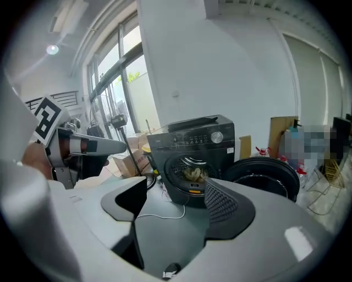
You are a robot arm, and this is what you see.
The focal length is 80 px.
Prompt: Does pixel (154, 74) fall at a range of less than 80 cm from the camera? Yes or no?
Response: no

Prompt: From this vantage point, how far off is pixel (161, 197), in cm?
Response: 93.8 cm

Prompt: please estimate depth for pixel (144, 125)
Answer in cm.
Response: 187.2 cm

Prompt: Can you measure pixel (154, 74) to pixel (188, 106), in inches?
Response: 29.8 in

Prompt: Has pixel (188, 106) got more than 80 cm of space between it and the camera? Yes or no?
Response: yes

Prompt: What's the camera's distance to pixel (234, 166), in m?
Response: 0.374 m

